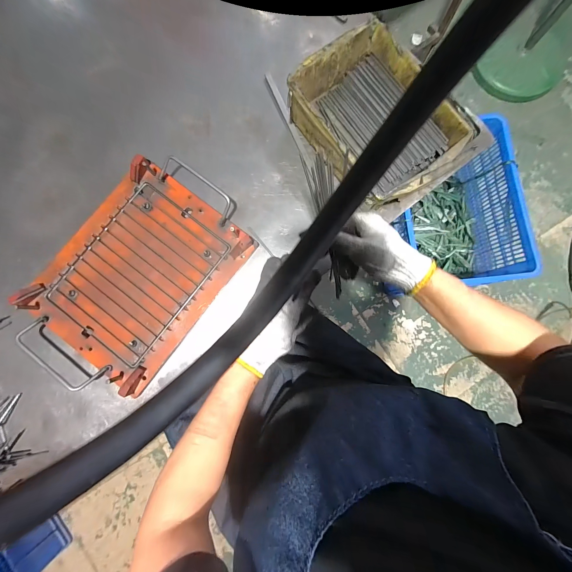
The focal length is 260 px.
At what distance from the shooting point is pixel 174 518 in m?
0.26

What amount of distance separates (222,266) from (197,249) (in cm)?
4.9

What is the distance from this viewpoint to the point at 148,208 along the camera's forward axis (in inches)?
16.60

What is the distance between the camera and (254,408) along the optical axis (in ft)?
1.69

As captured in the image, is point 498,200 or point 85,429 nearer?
point 85,429

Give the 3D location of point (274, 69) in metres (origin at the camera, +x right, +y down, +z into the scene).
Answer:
(-0.020, -0.389, 0.460)

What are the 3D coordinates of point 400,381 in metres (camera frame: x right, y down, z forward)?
(0.188, 0.157, 0.421)

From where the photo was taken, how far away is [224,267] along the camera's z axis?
1.360 feet

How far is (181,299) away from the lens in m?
0.41

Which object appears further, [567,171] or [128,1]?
[567,171]

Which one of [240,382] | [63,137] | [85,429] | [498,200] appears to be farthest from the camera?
[498,200]

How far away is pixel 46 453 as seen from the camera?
399 millimetres

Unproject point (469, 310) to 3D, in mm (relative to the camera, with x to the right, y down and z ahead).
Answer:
(216, 29, 302)

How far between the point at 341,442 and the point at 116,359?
0.35m

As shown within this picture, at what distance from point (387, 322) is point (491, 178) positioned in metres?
0.66

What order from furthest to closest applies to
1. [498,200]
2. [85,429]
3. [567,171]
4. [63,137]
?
[567,171] → [498,200] → [63,137] → [85,429]

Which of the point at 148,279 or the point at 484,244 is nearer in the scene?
the point at 148,279

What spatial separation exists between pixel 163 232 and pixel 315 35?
0.45 metres

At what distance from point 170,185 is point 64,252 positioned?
0.657 ft

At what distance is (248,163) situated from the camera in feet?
1.47

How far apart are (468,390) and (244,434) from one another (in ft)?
3.23

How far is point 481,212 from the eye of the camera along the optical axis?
101.1 cm

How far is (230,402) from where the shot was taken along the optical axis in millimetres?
337
